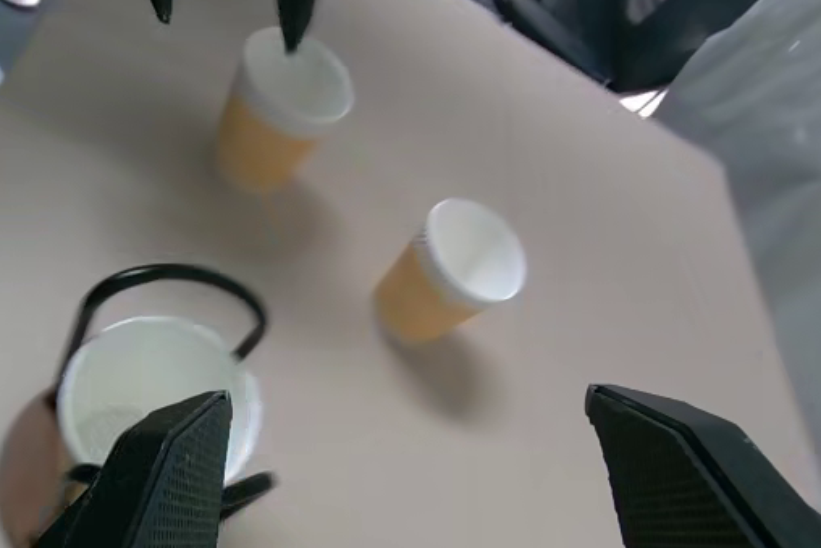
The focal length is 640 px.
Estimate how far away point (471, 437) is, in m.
0.41
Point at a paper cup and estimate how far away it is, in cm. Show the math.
Pixel: (286, 99)
Endpoints: (227, 99), (327, 130)
Size in the image = √((327 − 227)² + (130 − 99)²) = 105 px
Physical size ≈ 6.1 cm
Distance from the camera = focal length × physical size ÷ size in the image = 640 × 6.1 ÷ 105 = 37.2 cm
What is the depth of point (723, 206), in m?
0.84
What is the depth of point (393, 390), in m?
0.40
